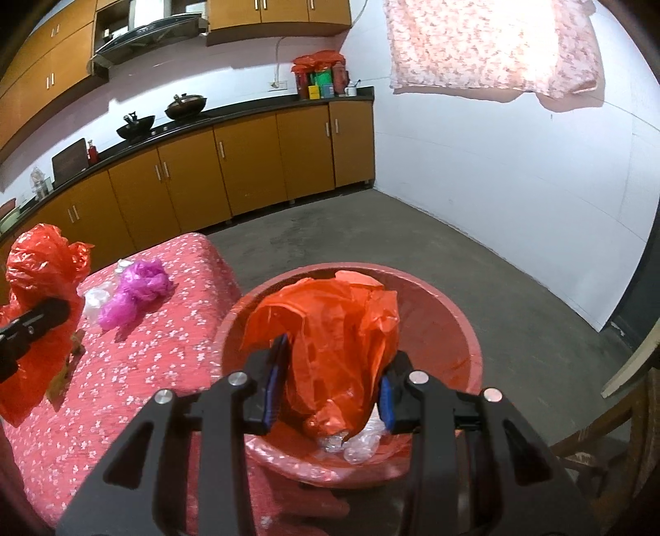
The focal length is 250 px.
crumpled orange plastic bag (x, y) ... (330, 330)
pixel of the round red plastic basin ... (466, 330)
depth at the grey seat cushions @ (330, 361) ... not in view
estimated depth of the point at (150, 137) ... 113cm
